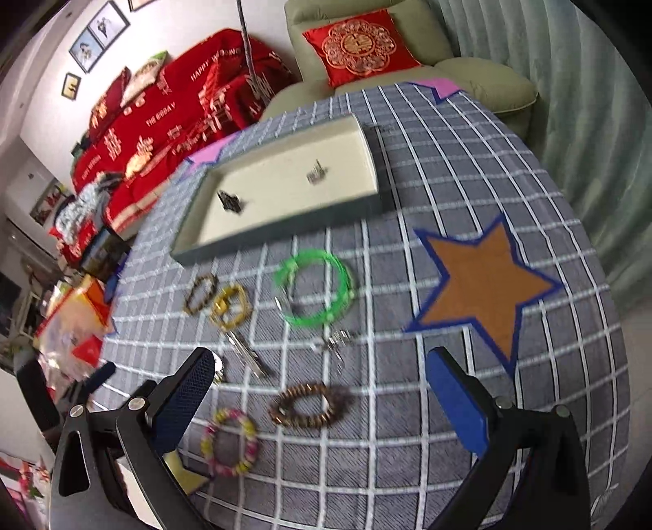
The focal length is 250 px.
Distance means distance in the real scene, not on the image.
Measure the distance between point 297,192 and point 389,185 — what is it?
123 millimetres

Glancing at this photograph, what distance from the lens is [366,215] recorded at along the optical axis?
25.5 centimetres

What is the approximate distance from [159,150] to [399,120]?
1.75 meters

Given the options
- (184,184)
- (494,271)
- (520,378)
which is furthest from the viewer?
(184,184)

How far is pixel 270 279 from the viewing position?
0.27 m

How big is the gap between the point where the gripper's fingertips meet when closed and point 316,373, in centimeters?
8.4

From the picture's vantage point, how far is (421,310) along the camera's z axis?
7.68 inches

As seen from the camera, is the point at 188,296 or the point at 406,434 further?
the point at 188,296

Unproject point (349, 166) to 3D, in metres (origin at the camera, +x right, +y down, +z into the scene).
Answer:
(0.041, -0.152, 0.315)

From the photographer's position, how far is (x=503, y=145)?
0.806 feet

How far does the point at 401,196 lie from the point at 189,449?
1.207 ft

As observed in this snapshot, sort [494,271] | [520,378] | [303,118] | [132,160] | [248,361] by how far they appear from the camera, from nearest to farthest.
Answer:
1. [520,378]
2. [494,271]
3. [248,361]
4. [303,118]
5. [132,160]

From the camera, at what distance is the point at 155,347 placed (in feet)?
0.94

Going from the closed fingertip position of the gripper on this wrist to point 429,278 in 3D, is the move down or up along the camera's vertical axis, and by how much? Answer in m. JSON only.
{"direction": "up", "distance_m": 0.037}

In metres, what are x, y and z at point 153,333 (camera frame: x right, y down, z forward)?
(-0.242, 0.080, 0.302)

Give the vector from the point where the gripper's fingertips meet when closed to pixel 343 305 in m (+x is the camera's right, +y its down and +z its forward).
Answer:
(0.020, -0.013, 0.092)

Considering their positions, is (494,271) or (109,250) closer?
(494,271)

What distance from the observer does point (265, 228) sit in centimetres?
26.9

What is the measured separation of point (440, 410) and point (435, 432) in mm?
18

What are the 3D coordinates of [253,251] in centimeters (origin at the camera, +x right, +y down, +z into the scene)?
(-8.0, -3.3, 29.7)

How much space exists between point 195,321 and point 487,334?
309 mm

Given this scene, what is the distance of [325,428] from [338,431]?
11 millimetres

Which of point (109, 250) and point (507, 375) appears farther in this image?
point (109, 250)

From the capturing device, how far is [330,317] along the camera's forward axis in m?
0.22

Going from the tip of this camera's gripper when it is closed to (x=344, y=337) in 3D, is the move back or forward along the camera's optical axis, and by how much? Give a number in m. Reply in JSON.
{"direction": "forward", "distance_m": 0.079}

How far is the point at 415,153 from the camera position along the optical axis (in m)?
0.29

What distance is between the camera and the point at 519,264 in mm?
177
